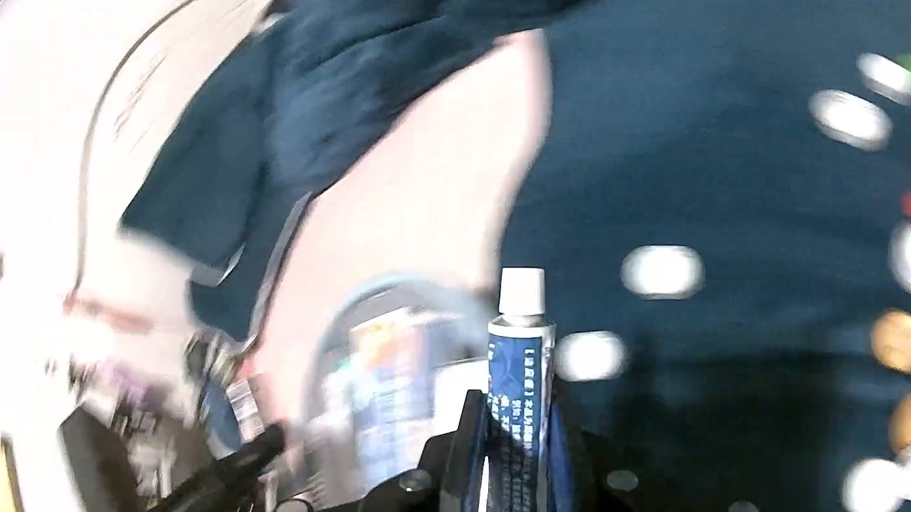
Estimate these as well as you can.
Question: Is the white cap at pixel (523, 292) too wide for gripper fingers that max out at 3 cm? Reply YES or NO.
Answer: NO

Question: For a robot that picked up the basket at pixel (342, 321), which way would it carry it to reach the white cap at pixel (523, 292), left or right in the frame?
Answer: Right

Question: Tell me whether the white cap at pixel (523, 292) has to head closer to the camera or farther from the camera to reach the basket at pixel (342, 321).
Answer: Farther

